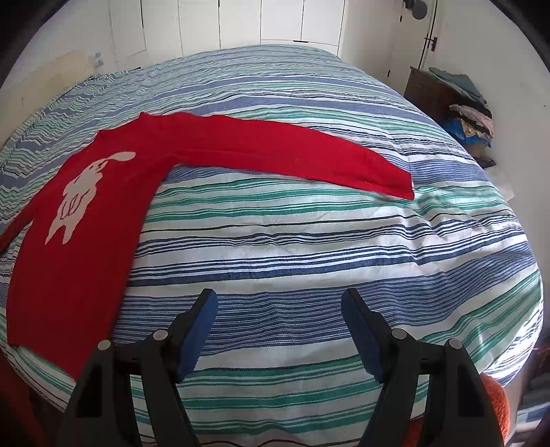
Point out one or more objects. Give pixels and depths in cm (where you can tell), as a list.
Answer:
- red sweater (86,241)
- striped bedspread (309,241): 19.1 cm

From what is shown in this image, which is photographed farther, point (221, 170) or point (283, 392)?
point (221, 170)

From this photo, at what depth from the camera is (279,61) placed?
0.655 m

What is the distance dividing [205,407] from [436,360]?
136 millimetres

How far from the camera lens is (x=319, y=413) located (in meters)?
0.095

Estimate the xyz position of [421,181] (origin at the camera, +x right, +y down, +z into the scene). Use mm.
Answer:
(212, -79, 251)

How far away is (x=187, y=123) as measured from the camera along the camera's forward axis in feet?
1.012

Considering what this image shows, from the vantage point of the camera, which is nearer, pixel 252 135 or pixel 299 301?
pixel 299 301

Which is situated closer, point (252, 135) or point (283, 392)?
point (283, 392)

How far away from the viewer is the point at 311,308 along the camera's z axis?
0.506ft

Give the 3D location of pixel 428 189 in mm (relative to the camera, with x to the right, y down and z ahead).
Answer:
(214, -65, 239)

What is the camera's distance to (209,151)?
0.860 feet

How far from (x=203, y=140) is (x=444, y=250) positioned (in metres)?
0.343

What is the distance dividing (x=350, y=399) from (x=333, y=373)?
0.023 meters

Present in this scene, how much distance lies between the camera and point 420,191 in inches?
9.36

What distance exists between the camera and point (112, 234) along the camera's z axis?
0.186m

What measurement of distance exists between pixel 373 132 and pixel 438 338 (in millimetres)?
326

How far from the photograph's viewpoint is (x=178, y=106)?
380 mm
